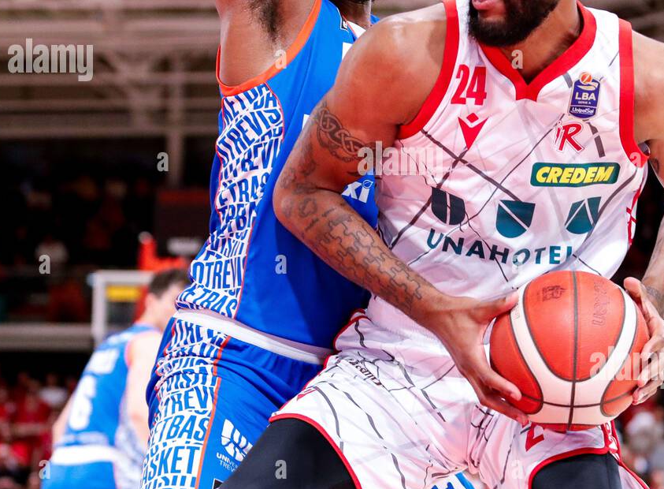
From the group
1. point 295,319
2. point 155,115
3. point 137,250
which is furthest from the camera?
point 155,115

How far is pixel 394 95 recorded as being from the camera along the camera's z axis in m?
2.69

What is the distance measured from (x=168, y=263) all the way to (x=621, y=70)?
24.5 ft

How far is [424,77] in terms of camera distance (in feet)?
8.84

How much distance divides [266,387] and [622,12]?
14659 mm

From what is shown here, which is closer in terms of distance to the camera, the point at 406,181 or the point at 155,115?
the point at 406,181

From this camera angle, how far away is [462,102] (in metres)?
2.72

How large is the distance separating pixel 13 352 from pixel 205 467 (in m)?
12.2

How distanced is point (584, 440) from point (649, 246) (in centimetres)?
1090

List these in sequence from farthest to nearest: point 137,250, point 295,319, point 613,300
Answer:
point 137,250, point 295,319, point 613,300

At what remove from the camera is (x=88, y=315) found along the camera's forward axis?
560 inches

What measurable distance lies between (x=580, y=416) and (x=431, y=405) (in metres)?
0.40

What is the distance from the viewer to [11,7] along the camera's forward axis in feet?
50.2

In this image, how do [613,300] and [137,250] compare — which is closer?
[613,300]

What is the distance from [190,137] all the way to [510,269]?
681 inches

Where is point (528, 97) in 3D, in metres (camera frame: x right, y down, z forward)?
(0.47, -0.35, 2.73)

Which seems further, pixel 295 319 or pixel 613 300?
pixel 295 319

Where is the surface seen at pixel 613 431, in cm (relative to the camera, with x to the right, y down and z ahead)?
(67, 44, 275)

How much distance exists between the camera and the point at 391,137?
2776mm

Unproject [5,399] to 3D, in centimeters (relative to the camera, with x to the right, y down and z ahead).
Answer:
(-388, 184, 1416)

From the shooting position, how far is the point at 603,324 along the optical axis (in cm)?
249

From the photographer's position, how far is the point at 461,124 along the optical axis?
2.73 m

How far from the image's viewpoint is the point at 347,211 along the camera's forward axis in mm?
2769
